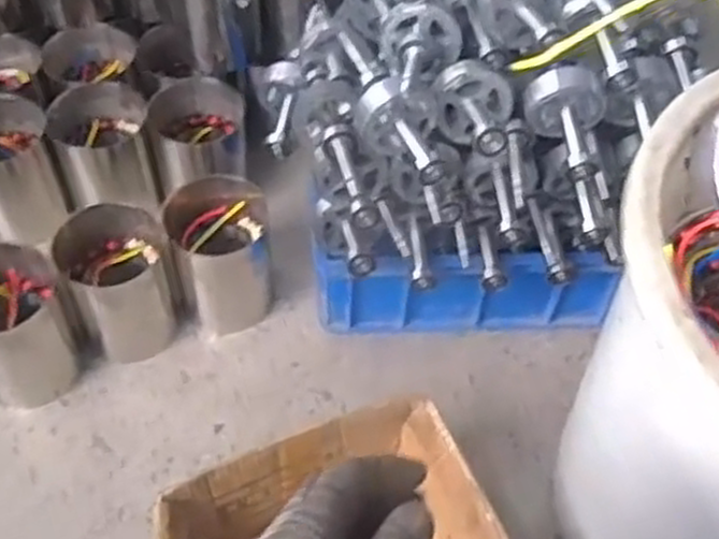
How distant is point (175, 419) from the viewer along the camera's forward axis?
96.6cm

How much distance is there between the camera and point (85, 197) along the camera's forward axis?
1.073 metres

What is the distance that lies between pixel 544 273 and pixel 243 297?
36.2 cm

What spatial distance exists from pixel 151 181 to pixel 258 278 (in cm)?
20.7

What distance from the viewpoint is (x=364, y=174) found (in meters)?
0.867

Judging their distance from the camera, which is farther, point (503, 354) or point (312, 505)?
point (503, 354)

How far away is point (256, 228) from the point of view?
100.6cm

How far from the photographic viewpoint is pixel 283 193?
44.80 inches

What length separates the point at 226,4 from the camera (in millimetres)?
1052

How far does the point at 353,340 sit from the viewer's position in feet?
3.419

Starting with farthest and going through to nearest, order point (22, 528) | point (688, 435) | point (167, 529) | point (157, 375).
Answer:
point (157, 375)
point (22, 528)
point (167, 529)
point (688, 435)

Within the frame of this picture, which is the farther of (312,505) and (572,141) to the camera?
(572,141)

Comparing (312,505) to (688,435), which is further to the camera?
(688,435)

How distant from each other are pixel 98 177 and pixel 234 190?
0.205 metres

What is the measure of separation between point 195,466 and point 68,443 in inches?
5.66

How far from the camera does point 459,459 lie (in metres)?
0.797

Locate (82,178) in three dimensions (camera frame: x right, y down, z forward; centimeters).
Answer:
(-34.7, -11.4, 105.7)

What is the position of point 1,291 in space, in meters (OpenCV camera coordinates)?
(-0.396, 0.024, 0.936)

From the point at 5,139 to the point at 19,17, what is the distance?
0.179 metres

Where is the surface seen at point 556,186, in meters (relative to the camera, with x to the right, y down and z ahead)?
(0.212, -0.090, 0.903)

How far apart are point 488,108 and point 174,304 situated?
0.460 metres

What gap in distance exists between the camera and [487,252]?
92.7cm

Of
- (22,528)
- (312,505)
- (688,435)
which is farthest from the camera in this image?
(22,528)
